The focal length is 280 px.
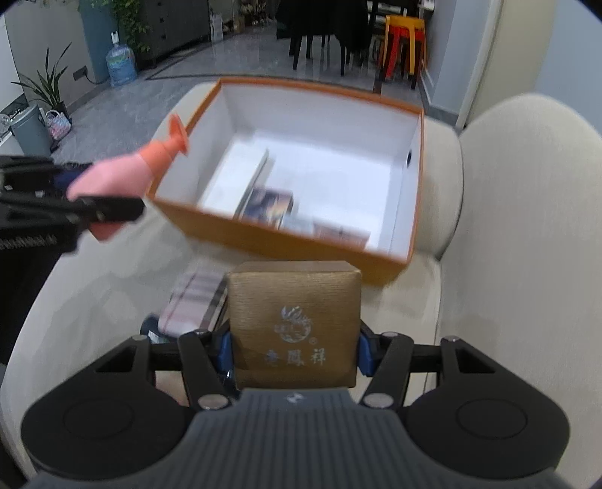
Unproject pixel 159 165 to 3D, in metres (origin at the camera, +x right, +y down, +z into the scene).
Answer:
(-0.097, -0.062, 0.172)

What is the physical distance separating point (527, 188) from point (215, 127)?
42.9cm

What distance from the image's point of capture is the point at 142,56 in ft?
6.41

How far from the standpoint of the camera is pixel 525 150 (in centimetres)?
25.9

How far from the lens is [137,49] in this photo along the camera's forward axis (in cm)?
185.3

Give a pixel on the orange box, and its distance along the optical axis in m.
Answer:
(285,237), 0.252 m

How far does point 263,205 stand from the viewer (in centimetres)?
35.0

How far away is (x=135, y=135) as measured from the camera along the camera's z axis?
4.215ft

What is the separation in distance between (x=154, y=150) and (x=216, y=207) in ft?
0.59

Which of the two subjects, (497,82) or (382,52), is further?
(382,52)

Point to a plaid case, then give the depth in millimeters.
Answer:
[195,305], 272 millimeters

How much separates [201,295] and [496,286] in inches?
12.45

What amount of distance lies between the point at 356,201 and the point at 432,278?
14.8 centimetres

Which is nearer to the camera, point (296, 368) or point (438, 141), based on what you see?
point (296, 368)

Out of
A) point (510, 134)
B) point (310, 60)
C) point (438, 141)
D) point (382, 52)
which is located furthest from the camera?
point (310, 60)

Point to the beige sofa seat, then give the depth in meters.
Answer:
[112,271], 0.337 meters

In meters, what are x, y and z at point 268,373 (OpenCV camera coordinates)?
(-0.012, 0.047, 0.104)

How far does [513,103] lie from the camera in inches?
12.07

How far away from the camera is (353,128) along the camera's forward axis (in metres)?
0.35

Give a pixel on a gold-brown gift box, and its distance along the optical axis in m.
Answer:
[293, 324], 0.104 m

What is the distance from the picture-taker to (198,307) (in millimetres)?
272

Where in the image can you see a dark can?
(150, 331)
